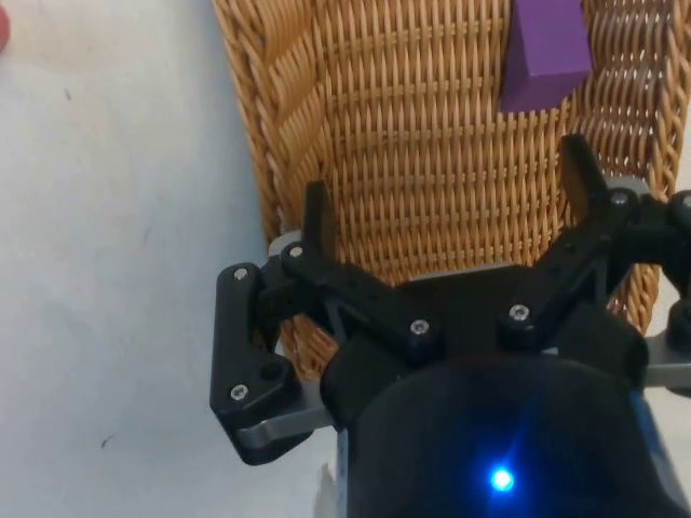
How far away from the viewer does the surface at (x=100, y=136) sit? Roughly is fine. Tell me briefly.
Approximately 338 millimeters.

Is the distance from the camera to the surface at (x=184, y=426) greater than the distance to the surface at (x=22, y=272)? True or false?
True.

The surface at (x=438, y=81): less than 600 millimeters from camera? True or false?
True.

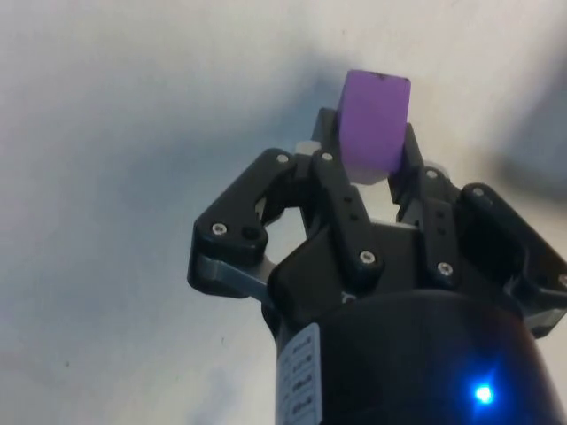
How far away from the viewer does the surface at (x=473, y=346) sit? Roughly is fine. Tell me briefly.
Approximately 109 millimeters.

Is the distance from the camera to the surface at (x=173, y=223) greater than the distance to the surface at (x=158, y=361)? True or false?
False.

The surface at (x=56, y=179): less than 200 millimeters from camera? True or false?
False.

